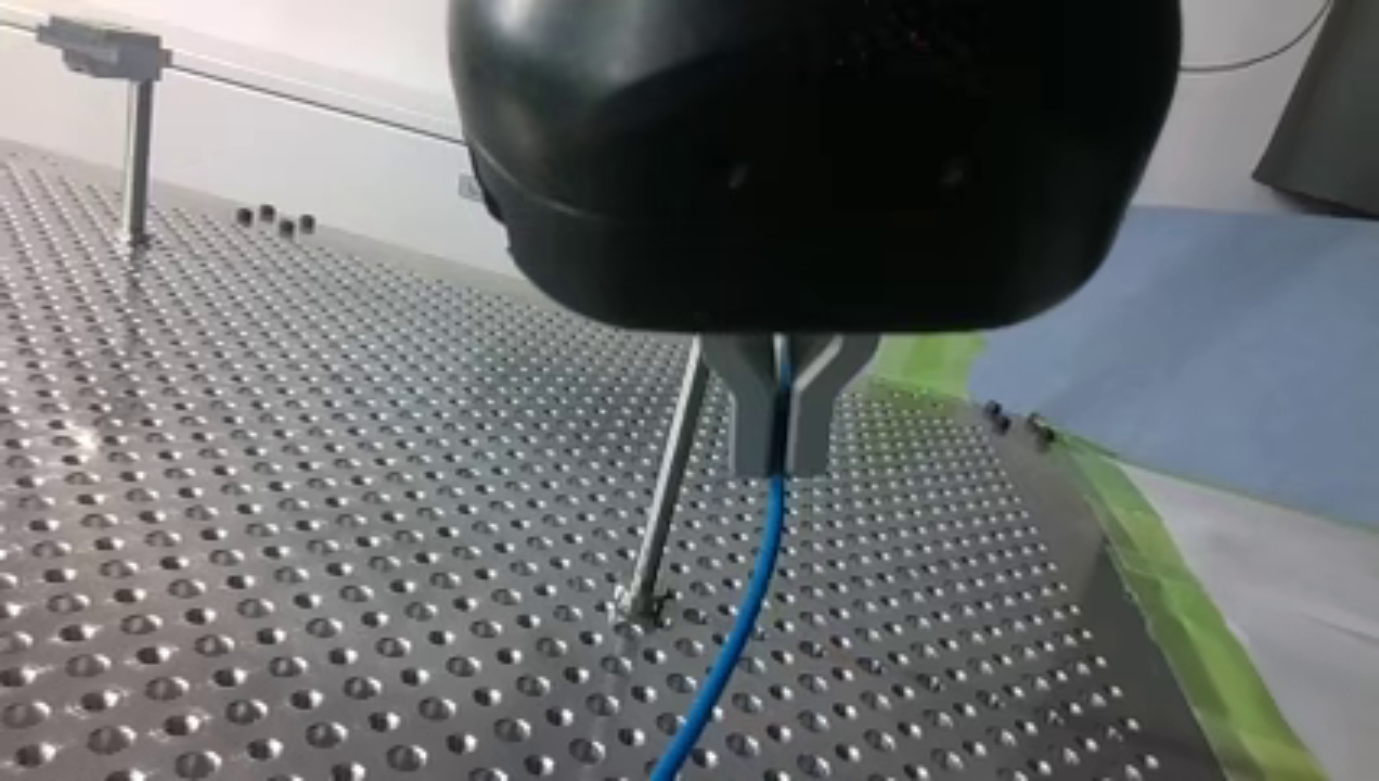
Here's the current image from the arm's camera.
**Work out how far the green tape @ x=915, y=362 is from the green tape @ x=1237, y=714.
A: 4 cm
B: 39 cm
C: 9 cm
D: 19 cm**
B

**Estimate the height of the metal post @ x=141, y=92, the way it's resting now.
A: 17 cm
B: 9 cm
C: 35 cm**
B

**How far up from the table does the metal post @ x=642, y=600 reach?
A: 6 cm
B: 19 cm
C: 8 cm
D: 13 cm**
C

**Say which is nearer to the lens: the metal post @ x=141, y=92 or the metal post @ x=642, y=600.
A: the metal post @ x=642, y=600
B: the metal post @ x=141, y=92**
A

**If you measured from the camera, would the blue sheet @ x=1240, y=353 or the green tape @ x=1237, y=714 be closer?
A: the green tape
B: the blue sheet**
A

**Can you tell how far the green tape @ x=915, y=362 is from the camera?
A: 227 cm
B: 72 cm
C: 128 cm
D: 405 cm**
B

